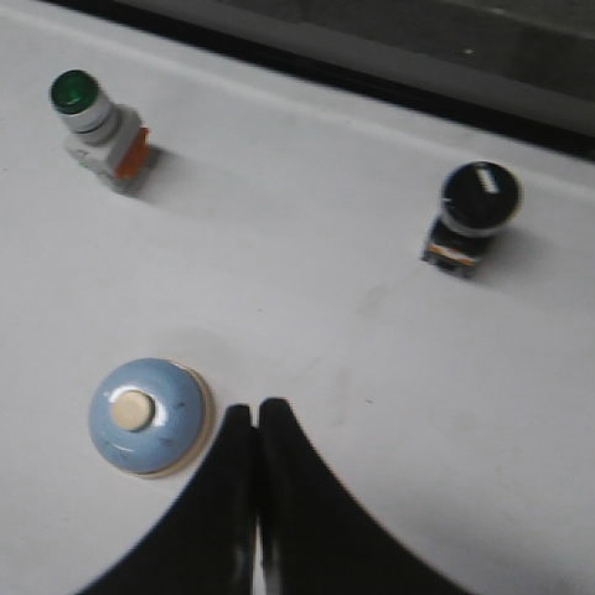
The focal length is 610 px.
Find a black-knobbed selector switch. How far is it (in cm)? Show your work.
Pixel: (481, 195)
Opposite edges: (441, 202), (499, 231)
Span in the image = √((499 - 441)² + (231 - 202)²) = 65 px
Real span ≈ 3.0 cm
Distance = focal length × real span / span in the image = 610 × 3.0 / 65 = 28.2 cm
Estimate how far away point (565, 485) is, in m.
0.30
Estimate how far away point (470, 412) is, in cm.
31.8
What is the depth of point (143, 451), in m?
0.30
